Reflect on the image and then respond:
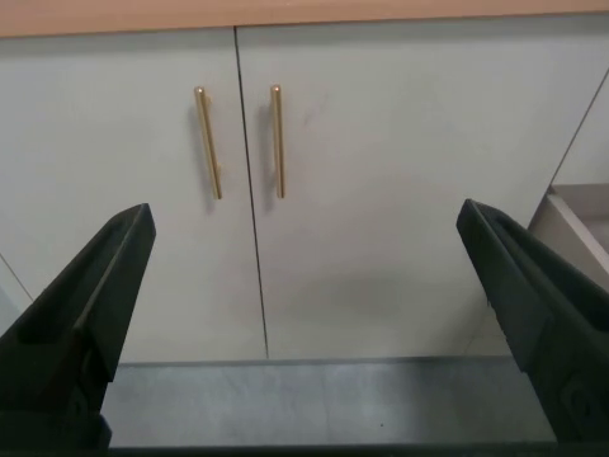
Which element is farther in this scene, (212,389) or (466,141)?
(212,389)

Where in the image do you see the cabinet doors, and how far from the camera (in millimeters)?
(241,191), 526 millimeters

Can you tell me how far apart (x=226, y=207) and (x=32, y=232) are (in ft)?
0.920

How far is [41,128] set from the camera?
1.458 ft

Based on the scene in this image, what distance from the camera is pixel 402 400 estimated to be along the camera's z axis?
0.870 m

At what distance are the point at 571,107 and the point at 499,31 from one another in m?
0.140

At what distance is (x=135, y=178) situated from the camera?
50.0 centimetres

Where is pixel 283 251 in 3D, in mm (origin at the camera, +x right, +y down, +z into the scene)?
(-33, 34, 610)

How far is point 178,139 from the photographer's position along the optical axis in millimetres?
466

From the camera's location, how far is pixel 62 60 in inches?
15.53

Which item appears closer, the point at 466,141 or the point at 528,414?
the point at 466,141

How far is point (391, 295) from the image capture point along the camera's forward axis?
697 millimetres

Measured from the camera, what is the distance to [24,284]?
626 mm

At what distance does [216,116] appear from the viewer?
1.478 feet

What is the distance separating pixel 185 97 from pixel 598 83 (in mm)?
442

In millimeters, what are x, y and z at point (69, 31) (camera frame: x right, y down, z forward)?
(-222, -186, 372)

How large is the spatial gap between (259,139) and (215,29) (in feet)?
0.417

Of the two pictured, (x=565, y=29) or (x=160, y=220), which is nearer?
(x=565, y=29)
